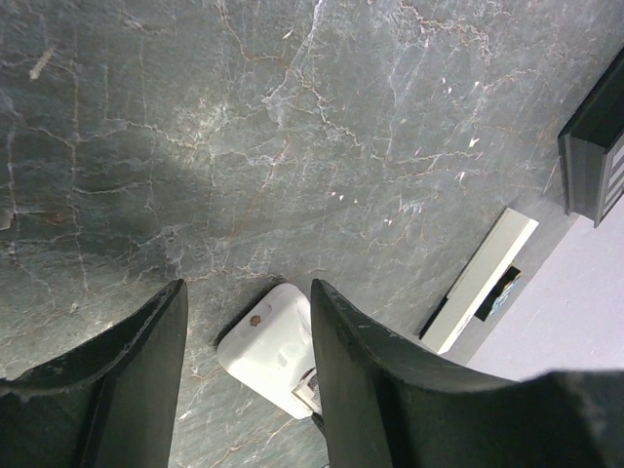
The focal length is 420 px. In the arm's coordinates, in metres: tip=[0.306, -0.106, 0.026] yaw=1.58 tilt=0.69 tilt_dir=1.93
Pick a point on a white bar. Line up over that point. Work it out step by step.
White bar: pixel (515, 226)
Where the gripper would land: (216, 259)
Gap right in the image ≈ 0.301 m
Gap up in the image ≈ -0.116 m (as if seen from straight overhead; perspective puts the point's pixel above the landing spot)
Image right, in the arm's axes = (cos(yaw), sin(yaw)) = (cos(1.58), sin(1.58)) = (-0.009, 1.000)
Image up, in the arm's axes = (-sin(yaw), cos(yaw)) = (-1.000, -0.009)
Move = gap right · image right + gap up · image up = 0.301 · (-0.009, 1.000) + (-0.116) · (-1.000, -0.009) = (0.113, 0.302) m
Goal = tip + move = (0.306, -0.106) + (0.113, 0.302) = (0.419, 0.196) m
Distance to move = √(0.113² + 0.302²) = 0.322 m
Lined up already (within 0.02 m)? 0.322 ≥ 0.02, so no
